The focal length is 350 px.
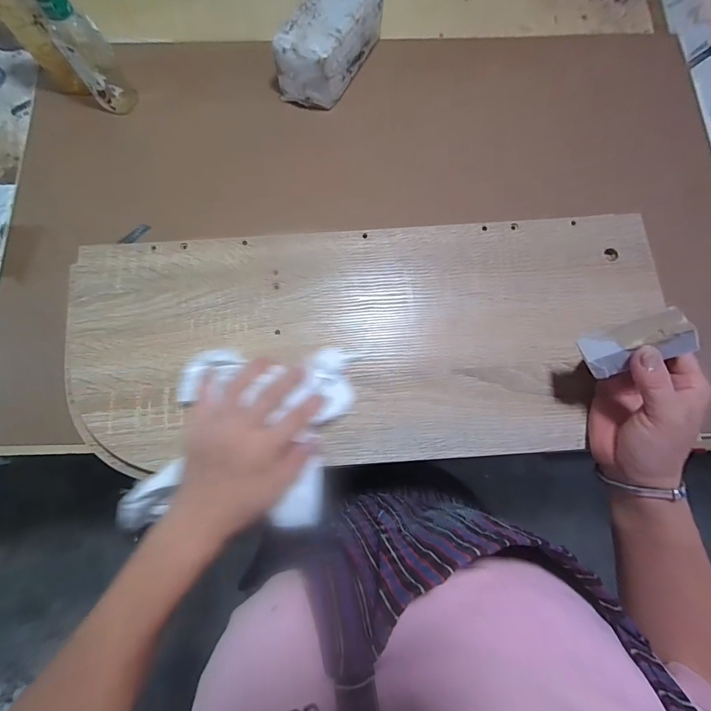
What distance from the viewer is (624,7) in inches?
28.64

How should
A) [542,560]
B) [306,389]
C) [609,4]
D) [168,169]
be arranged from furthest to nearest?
[609,4] → [168,169] → [306,389] → [542,560]

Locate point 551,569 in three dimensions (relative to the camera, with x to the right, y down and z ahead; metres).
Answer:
(0.133, 0.146, 0.252)

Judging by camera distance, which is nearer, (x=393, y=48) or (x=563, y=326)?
(x=563, y=326)

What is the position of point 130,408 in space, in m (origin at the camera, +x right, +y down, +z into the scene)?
(-0.217, 0.050, 0.329)

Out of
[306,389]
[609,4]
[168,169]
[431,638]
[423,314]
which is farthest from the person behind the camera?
[609,4]

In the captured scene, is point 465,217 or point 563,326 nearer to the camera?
point 563,326

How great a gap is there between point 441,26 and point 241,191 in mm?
552

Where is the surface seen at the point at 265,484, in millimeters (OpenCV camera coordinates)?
(-75, 105, 290)

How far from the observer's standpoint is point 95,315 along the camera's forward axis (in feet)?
1.122

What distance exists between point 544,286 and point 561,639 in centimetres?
29.1

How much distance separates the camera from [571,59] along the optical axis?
1.813ft

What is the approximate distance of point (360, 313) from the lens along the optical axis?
0.355 m

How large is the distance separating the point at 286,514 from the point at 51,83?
83.0 centimetres

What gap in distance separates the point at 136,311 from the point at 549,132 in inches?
24.84

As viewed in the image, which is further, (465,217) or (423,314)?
(465,217)

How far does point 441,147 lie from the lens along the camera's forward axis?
0.671 metres

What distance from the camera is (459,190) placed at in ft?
2.209

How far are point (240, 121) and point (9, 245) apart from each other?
1.498 feet

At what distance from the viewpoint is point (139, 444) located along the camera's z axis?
324mm

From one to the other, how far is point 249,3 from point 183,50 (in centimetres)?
24.9

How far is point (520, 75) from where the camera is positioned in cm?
57.3

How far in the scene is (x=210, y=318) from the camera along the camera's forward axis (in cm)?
34.6
